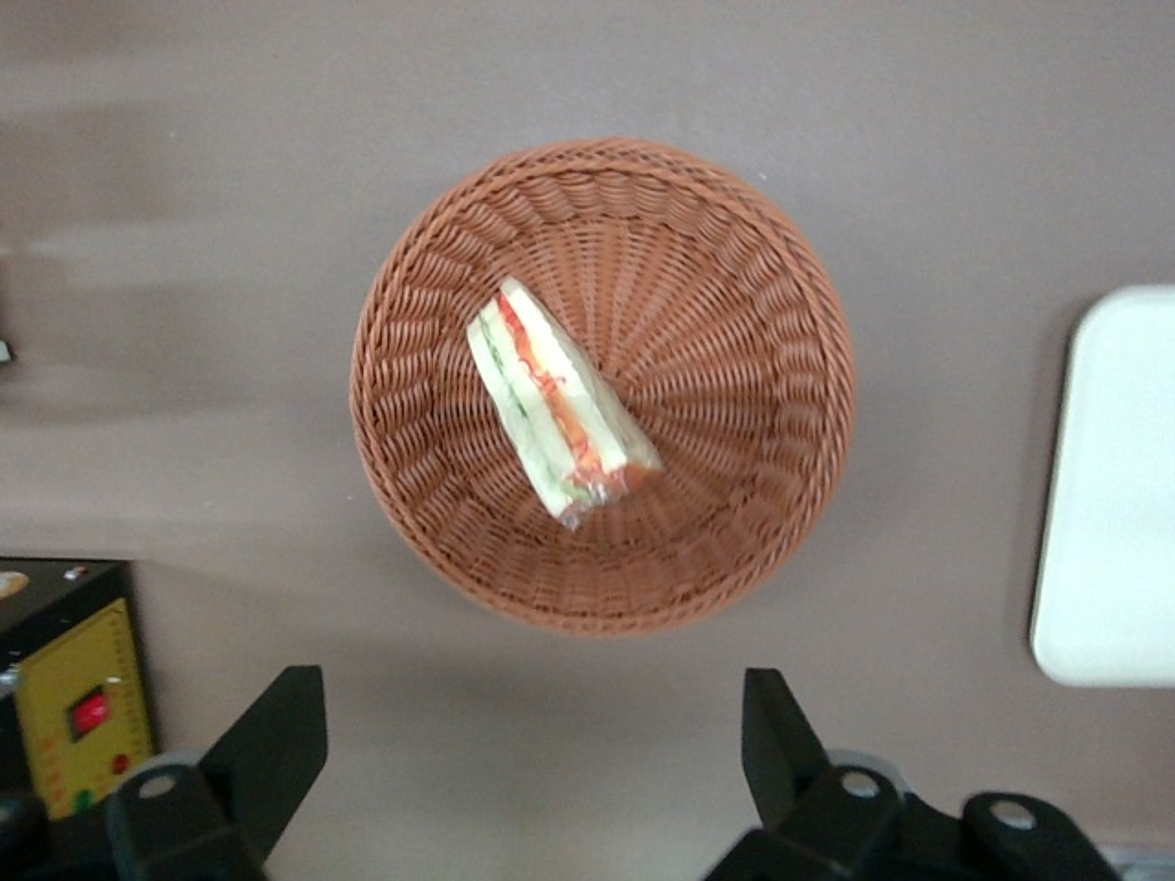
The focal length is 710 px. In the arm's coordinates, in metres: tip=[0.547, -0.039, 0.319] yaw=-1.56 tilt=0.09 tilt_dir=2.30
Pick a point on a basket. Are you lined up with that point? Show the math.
Basket: at (755, 366)
Spot straight below the gripper: (590, 472)
Offset right in the image ≈ 0.095 m
Offset up in the image ≈ 0.039 m
Image right, in the arm's axes = (cos(yaw), sin(yaw)) = (cos(-1.56), sin(-1.56)) = (0.011, -1.000)
Image up, in the arm's axes = (-sin(yaw), cos(yaw)) = (1.000, 0.011)
Move = offset right · image right + offset up · image up = 0.095 · (0.011, -1.000) + 0.039 · (1.000, 0.011) = (0.040, -0.095) m
Target = tip + move = (0.547, -0.039) + (0.040, -0.095) = (0.587, -0.134) m
Length of the move = √(0.040² + (-0.095)²) = 0.103 m
Lined up (within 0.02 m)? 0.103 ≥ 0.02, so no
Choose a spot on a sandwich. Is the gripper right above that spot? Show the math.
Sandwich: at (553, 401)
Spot straight below the gripper: (590, 472)
Offset right in the image ≈ -0.021 m
Offset up in the image ≈ 0.030 m
Image right, in the arm's axes = (cos(yaw), sin(yaw)) = (cos(-1.56), sin(-1.56)) = (0.011, -1.000)
Image up, in the arm's axes = (-sin(yaw), cos(yaw)) = (1.000, 0.011)
Move = offset right · image right + offset up · image up = -0.021 · (0.011, -1.000) + 0.030 · (1.000, 0.011) = (0.030, 0.021) m
Target = tip + move = (0.547, -0.039) + (0.030, 0.021) = (0.577, -0.018) m
Length of the move = √(0.030² + 0.021²) = 0.037 m
Lined up (within 0.02 m)? 0.037 ≥ 0.02, so no
